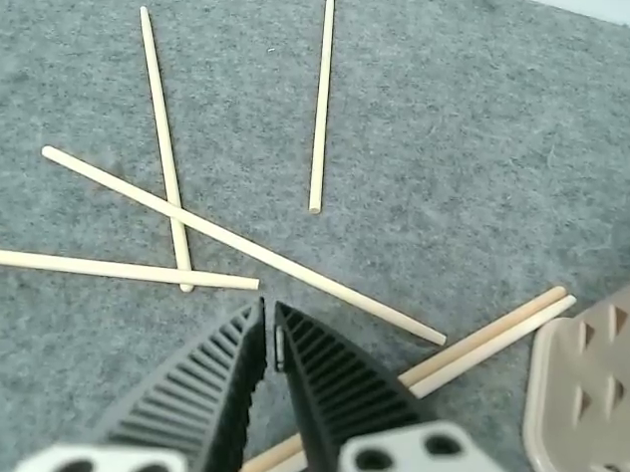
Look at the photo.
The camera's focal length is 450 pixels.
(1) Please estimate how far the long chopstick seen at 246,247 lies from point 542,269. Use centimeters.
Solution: 14.4 cm
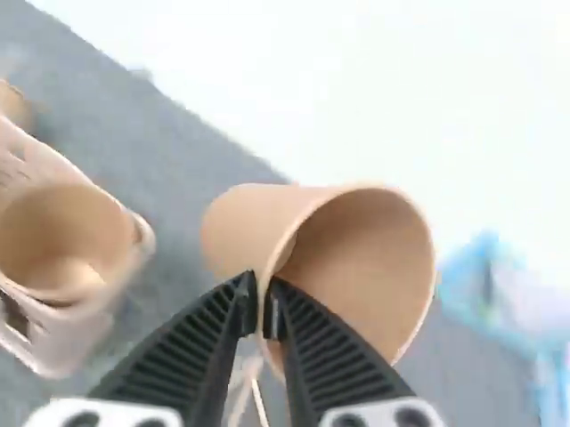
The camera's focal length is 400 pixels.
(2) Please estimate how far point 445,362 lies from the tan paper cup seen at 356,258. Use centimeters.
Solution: 41.7 cm
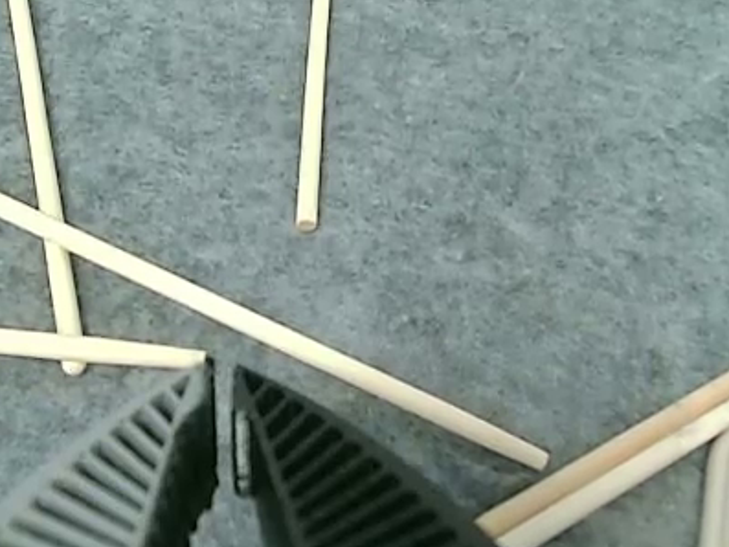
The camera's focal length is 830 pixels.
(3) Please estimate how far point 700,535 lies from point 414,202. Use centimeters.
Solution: 10.5 cm
